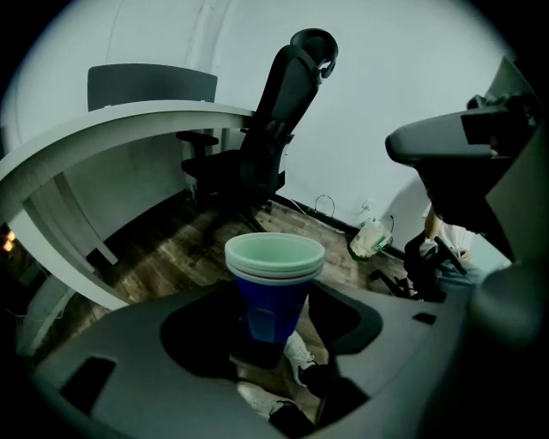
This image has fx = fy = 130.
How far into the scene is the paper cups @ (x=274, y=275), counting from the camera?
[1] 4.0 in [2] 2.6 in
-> [2]
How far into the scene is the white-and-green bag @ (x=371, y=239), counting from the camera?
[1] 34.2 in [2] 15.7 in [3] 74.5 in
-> [1]
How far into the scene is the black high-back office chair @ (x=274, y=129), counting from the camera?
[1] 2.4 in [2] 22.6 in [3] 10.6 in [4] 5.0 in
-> [2]
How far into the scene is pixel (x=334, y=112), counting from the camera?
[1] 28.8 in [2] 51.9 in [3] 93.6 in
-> [1]
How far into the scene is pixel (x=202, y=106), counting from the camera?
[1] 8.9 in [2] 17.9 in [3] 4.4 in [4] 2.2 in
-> [1]
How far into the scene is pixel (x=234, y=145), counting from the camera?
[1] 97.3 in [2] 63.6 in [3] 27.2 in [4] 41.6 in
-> [4]
